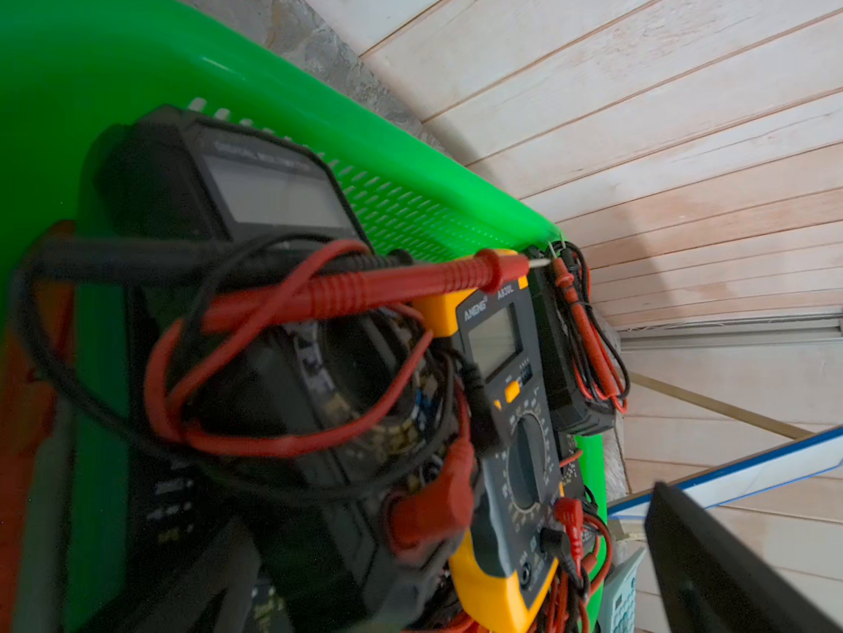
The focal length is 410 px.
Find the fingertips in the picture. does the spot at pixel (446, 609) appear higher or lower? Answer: Lower.
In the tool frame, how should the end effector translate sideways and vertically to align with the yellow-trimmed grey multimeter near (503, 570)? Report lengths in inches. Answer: Right by 0.7 in, down by 2.8 in.
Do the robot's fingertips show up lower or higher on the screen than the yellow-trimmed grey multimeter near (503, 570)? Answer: Higher.
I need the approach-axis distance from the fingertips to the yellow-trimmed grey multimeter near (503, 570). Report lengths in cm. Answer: ~2.7 cm.
